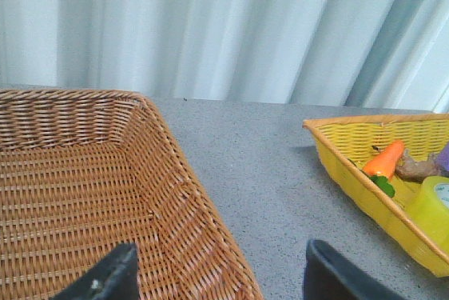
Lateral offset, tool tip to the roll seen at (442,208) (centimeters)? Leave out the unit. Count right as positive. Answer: 26.7
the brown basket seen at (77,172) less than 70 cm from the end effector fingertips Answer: Yep.
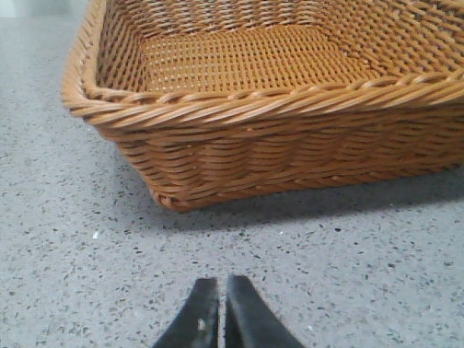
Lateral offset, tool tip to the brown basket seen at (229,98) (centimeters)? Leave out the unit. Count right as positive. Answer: 0.6
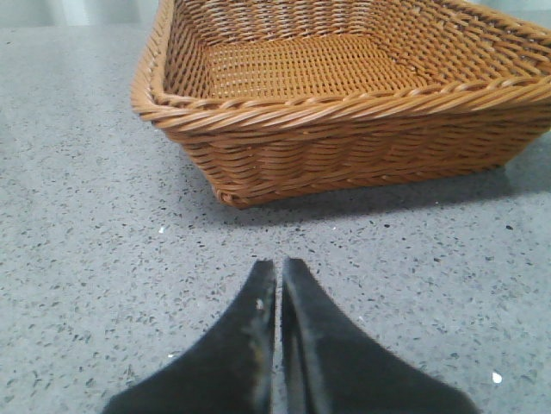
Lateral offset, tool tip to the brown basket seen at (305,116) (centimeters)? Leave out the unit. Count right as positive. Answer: 1.3
